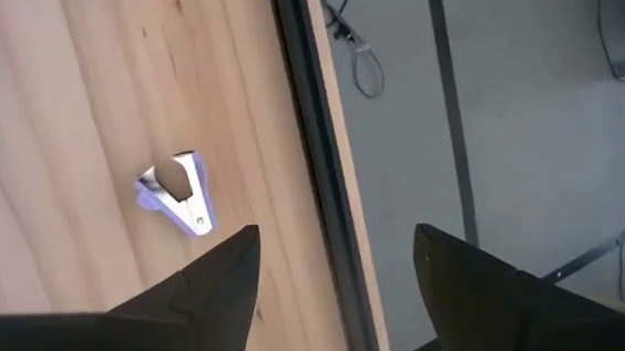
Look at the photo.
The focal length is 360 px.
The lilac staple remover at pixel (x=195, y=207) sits 23 cm from the camera.
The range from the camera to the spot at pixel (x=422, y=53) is 141 cm.
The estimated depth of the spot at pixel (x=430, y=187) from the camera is 145 cm.
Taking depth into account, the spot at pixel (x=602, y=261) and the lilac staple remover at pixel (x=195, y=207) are 251 cm apart.
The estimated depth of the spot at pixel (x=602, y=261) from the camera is 201 cm.
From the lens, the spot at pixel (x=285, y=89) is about 28 cm away.
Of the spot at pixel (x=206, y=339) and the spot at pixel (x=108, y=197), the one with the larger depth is the spot at pixel (x=108, y=197).
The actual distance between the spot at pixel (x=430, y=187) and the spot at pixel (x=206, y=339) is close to 148 cm.
